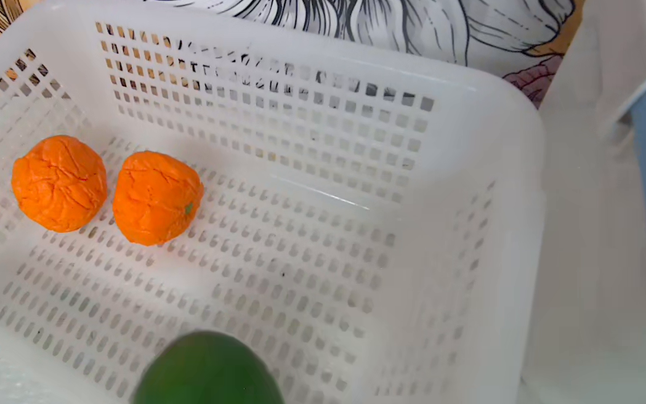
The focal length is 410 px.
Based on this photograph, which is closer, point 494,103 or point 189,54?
point 494,103

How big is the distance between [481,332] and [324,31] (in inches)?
9.97

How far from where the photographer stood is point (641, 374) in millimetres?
177

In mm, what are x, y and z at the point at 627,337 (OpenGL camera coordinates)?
(96, -41, -161)

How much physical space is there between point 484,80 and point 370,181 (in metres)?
0.10

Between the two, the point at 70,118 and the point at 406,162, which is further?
the point at 70,118

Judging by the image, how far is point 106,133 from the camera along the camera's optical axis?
0.34 metres

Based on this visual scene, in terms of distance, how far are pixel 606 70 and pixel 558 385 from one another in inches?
5.65

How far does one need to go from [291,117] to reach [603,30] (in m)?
0.17

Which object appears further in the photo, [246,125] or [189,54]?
[246,125]

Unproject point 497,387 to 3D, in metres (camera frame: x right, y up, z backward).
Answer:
(0.061, -0.063, -0.170)

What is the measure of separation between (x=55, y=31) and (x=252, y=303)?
26.2cm

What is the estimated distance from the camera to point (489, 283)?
0.625 feet

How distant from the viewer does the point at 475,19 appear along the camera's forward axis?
335 millimetres

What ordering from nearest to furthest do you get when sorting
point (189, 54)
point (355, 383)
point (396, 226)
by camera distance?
point (355, 383) → point (189, 54) → point (396, 226)

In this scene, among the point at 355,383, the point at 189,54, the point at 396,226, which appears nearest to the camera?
the point at 355,383

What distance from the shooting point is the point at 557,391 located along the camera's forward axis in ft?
0.79

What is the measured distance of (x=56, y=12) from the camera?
0.970ft

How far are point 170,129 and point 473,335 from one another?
0.27m

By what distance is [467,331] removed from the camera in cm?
18.6

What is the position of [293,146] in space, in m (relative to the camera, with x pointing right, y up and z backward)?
(-0.024, 0.039, -0.314)

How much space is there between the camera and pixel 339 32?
1.141ft

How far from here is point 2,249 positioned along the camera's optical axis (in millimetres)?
281
